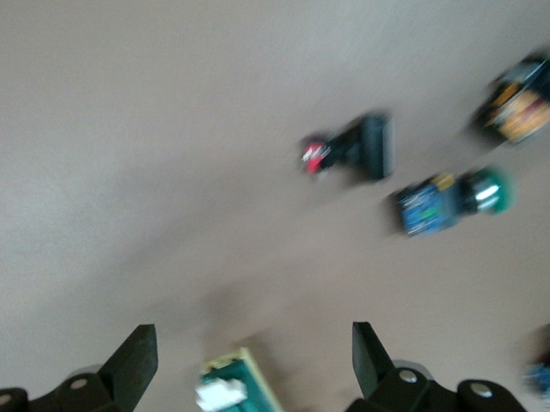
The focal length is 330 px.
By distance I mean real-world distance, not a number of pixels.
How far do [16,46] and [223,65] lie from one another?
14.9 centimetres

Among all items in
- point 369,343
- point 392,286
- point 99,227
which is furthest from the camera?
point 392,286

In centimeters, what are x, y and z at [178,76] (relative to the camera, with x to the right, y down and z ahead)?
(-7.4, -9.8, 24.9)

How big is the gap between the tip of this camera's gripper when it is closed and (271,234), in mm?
128

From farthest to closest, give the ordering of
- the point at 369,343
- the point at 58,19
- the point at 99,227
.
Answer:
the point at 99,227 → the point at 58,19 → the point at 369,343

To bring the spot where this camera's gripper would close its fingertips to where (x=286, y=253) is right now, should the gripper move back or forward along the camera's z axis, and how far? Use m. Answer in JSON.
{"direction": "forward", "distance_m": 0.128}

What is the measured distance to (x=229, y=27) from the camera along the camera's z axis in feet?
0.791

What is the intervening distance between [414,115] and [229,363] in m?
0.268

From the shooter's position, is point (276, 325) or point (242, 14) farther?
point (276, 325)

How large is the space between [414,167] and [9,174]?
329 millimetres

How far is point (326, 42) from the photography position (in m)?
0.246

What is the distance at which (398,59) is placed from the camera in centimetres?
25.1

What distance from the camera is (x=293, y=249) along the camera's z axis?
291 millimetres

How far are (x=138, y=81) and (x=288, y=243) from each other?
17.4cm

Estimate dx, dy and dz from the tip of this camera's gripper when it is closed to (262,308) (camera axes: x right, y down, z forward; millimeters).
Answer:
(-3, 33, 142)

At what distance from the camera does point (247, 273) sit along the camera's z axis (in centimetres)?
29.5

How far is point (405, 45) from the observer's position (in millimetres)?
248

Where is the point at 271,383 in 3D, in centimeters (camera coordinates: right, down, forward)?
(-0.6, 17.6, 33.0)

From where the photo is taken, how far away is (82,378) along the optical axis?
0.104m

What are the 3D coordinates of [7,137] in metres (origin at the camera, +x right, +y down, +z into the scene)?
(-0.210, -0.054, 0.257)

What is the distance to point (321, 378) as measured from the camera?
1.084ft

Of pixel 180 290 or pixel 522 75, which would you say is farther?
pixel 180 290

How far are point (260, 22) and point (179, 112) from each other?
90mm

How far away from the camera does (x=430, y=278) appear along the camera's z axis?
303 mm

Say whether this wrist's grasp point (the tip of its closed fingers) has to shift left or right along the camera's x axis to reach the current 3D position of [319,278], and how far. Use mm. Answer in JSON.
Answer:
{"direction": "right", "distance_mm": 49}

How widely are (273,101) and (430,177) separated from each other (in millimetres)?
144
